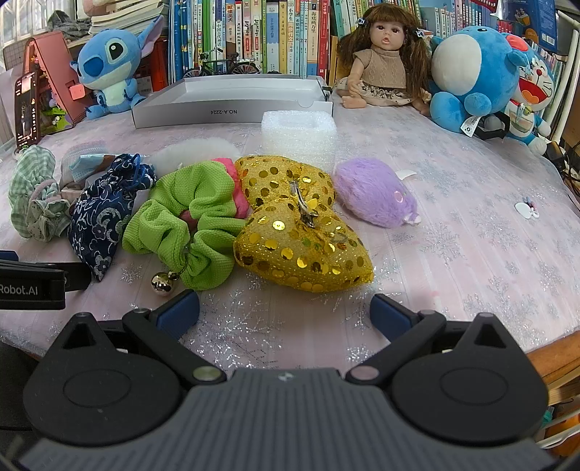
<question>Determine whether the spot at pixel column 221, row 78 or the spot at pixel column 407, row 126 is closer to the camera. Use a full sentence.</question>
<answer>Comparing the spot at pixel column 221, row 78 with the spot at pixel column 407, row 126, the nearer to the camera is the spot at pixel column 407, row 126.</answer>
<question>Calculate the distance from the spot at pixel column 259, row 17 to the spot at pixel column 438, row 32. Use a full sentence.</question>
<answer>From the spot at pixel column 259, row 17 to the spot at pixel column 438, row 32 it is 41.3 centimetres.</answer>
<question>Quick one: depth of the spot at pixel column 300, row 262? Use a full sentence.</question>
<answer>The picture puts the spot at pixel column 300, row 262 at a depth of 13.3 centimetres.</answer>
